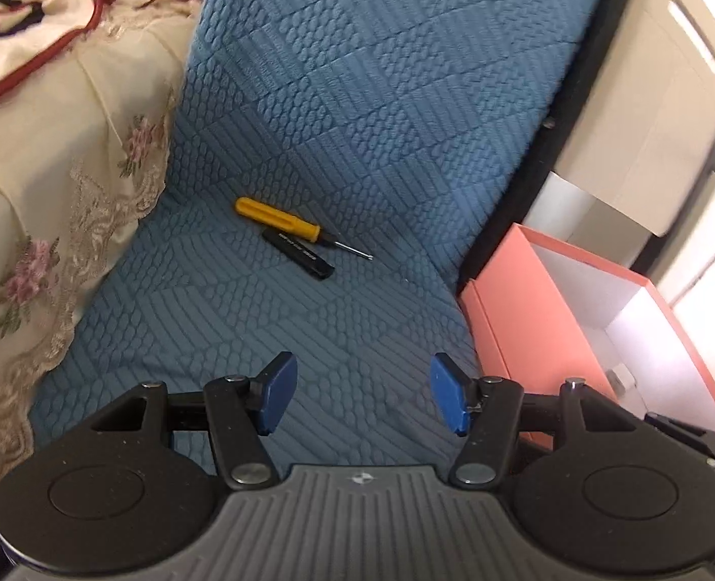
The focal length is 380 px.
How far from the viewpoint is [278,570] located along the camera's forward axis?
4.1cm

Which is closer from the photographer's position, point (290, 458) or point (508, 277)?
point (290, 458)

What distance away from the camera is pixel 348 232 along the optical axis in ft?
1.416

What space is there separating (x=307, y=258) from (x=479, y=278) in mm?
204

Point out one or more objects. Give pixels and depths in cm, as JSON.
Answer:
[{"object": "black USB stick", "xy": [298, 254], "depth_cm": 39.6}, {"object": "pink box", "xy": [512, 309], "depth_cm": 37.1}, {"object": "yellow screwdriver", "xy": [284, 220], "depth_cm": 40.7}, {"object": "blue quilted cover", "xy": [345, 121], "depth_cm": 35.4}]

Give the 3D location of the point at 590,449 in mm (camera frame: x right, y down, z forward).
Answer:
(46, 33, 61)

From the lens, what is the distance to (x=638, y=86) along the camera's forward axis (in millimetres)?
316

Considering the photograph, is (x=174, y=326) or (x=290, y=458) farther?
(x=174, y=326)

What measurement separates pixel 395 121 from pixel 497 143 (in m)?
0.115

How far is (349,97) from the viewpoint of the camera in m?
0.339

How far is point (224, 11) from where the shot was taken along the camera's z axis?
0.274 m

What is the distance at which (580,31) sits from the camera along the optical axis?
0.924ft

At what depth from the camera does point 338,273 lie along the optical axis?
0.409 meters

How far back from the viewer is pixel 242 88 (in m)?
0.324

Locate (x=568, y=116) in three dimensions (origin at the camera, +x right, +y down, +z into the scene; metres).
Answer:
(0.226, -0.184, 0.330)

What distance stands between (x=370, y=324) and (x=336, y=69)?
25.3 centimetres

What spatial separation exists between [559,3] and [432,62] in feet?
0.534
